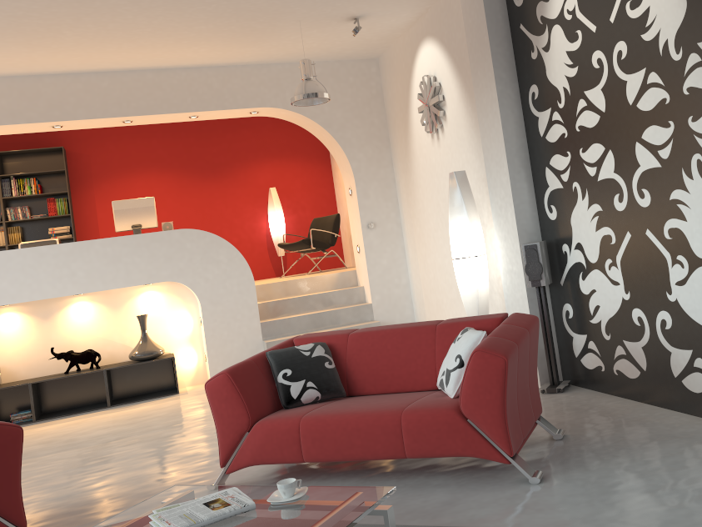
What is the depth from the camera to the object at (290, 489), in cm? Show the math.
Edge pixels: (267, 498), (307, 489)
Actual span parallel to the image plane ≈ 16.7 cm
Apparent span = sqrt((307 - 267)^2 + (498 - 489)^2) = 41 px
Focal length ≈ 740 px
Depth = focal length * actual span / apparent span = 740 * 16.7 / 41 = 301.4 cm
